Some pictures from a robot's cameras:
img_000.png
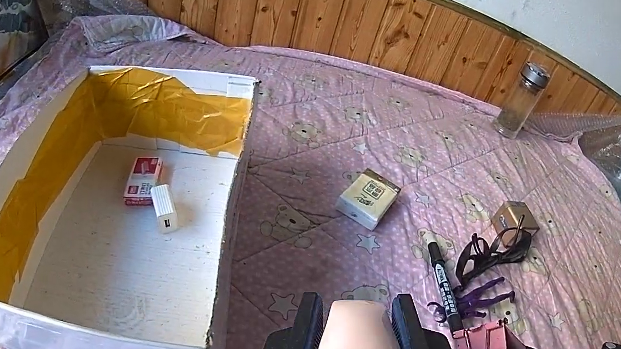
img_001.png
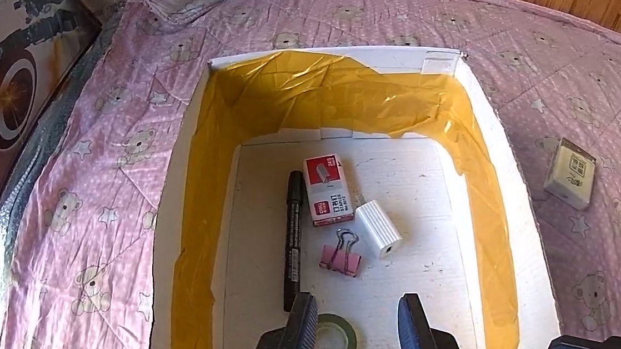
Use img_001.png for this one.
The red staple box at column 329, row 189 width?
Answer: 3.8 centimetres
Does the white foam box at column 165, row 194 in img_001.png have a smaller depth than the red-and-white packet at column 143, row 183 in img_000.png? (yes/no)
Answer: yes
